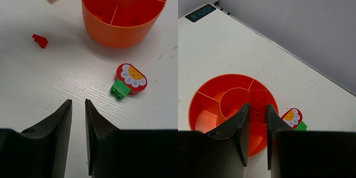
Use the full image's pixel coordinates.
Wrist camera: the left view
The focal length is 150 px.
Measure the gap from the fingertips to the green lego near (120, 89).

0.154 m

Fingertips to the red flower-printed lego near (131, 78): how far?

0.171 m

